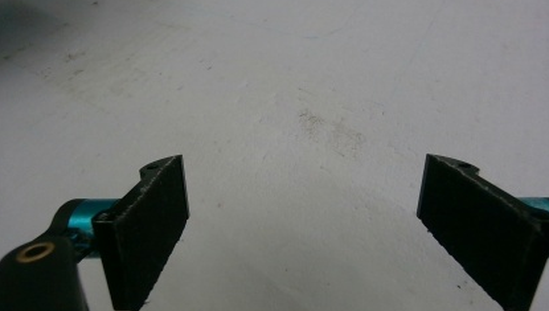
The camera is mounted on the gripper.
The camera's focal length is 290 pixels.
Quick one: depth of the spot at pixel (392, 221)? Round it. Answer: Approximately 0.15 m.
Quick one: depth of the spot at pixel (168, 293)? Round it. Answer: Approximately 0.14 m.
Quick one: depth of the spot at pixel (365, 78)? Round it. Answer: Approximately 0.22 m.
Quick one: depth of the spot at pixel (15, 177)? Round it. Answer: Approximately 0.19 m.
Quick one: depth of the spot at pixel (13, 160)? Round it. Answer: Approximately 0.20 m.
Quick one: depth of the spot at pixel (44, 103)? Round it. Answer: Approximately 0.24 m.
